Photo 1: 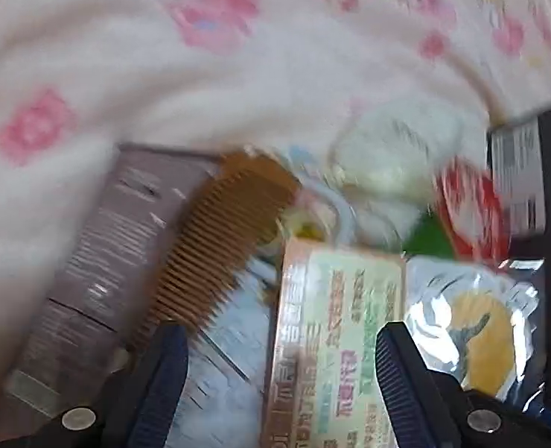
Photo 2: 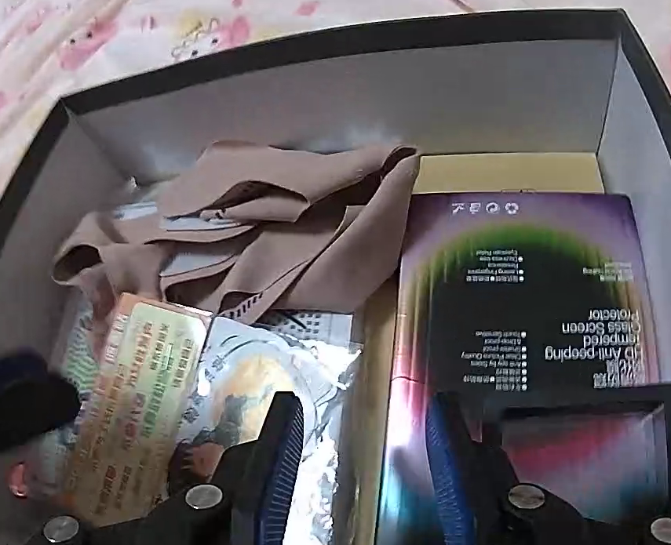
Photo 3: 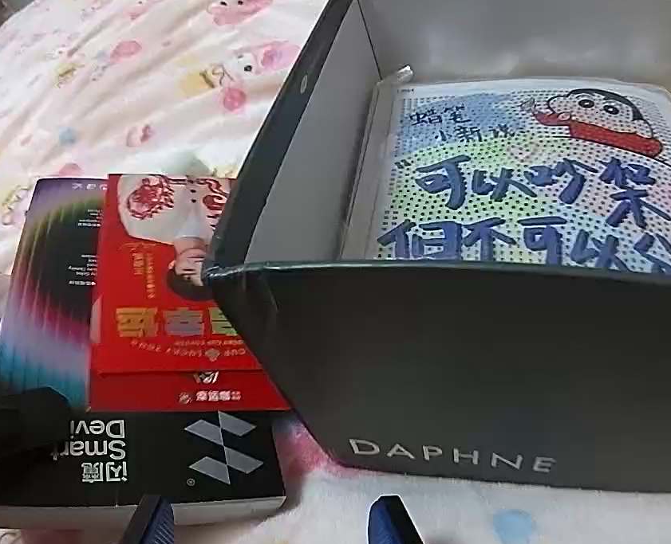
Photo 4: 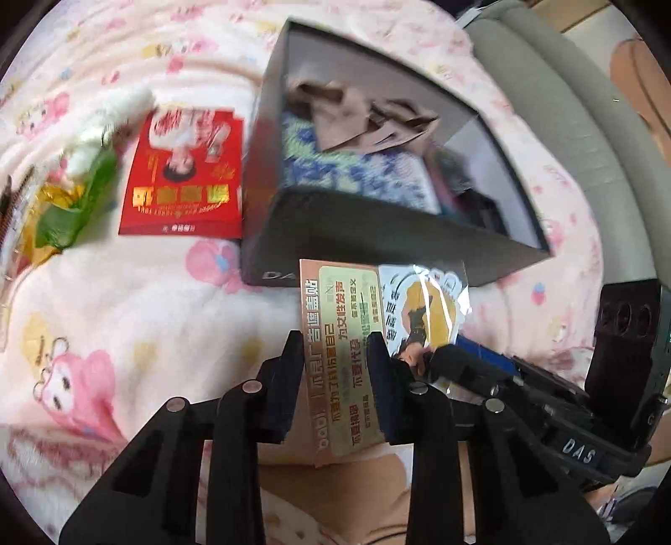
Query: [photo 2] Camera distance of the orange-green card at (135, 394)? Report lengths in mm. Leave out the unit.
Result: 198
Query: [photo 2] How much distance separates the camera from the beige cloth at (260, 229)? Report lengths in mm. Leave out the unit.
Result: 203
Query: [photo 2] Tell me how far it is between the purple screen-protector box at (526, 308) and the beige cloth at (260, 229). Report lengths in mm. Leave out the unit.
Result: 113
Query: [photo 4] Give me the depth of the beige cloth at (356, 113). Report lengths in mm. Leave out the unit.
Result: 183
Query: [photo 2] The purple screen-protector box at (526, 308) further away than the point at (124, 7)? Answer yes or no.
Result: No
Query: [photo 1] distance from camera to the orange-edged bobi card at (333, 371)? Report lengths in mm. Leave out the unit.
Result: 176
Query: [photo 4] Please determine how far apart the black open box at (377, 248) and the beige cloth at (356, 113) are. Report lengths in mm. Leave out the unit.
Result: 130
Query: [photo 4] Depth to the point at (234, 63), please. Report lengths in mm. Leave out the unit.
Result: 214
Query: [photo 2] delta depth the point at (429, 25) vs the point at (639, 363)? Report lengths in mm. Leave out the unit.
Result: 30
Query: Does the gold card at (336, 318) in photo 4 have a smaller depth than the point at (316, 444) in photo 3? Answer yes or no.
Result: Yes
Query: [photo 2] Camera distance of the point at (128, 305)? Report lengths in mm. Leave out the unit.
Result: 209
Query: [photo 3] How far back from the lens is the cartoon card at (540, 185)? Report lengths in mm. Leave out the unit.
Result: 193
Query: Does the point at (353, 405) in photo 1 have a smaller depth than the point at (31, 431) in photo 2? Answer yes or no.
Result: No
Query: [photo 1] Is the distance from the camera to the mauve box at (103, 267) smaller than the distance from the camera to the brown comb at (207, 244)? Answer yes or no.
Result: Yes
